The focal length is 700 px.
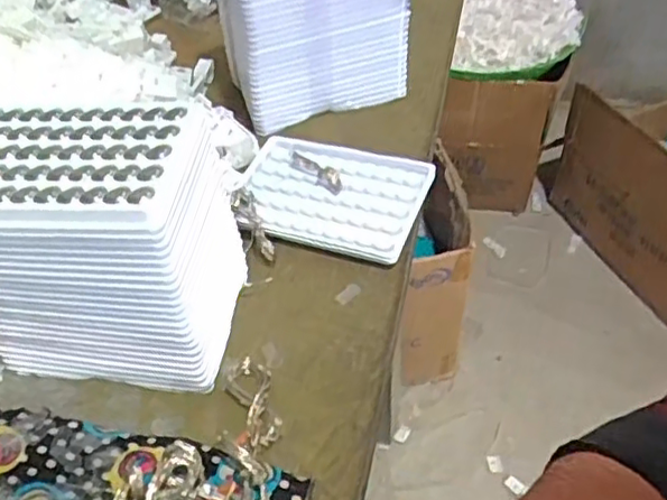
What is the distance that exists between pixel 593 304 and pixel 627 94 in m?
0.579

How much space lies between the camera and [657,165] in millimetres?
1170

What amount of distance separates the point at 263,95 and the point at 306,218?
0.399 feet

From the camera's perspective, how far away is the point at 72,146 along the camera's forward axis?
34.7cm

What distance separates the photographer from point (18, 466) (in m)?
0.353

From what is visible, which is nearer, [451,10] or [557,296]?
[451,10]

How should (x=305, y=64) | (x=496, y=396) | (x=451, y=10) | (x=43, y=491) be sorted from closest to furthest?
1. (x=43, y=491)
2. (x=305, y=64)
3. (x=451, y=10)
4. (x=496, y=396)

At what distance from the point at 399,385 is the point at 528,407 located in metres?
0.214

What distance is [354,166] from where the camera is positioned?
0.502 m

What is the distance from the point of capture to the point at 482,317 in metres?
1.282

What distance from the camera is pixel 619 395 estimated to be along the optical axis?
1.195 m

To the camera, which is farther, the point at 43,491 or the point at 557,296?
the point at 557,296

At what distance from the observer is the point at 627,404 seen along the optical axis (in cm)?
118.9

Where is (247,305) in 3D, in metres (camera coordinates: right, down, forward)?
(-0.054, 0.035, 0.432)

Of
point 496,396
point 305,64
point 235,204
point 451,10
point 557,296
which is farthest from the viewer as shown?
point 557,296

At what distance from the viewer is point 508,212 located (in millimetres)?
1490

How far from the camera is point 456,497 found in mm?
1063

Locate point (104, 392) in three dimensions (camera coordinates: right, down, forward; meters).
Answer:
(-0.132, 0.083, 0.395)

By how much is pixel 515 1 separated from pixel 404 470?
0.931m

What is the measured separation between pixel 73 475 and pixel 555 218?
128.2 centimetres

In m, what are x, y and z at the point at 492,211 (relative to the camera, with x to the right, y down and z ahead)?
(0.333, -0.081, 1.484)

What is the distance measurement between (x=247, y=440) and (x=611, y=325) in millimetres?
1055

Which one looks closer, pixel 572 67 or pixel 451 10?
pixel 451 10
